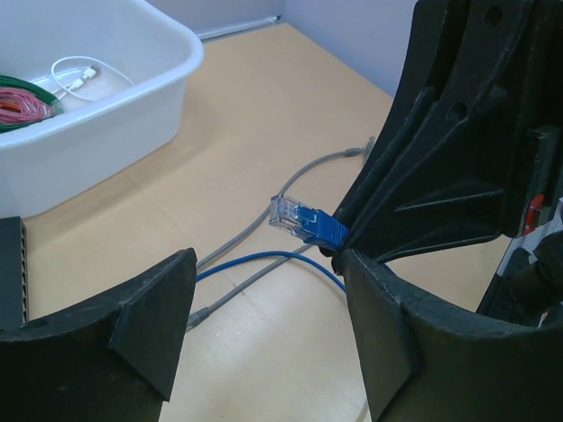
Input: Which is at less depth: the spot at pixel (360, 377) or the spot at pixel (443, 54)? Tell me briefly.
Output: The spot at pixel (443, 54), I think.
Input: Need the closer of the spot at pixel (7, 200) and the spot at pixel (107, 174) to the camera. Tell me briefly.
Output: The spot at pixel (7, 200) sits closer.
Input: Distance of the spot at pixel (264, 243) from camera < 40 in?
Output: Yes
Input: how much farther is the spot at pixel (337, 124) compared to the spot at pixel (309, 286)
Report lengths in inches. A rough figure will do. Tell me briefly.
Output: By about 9 in.
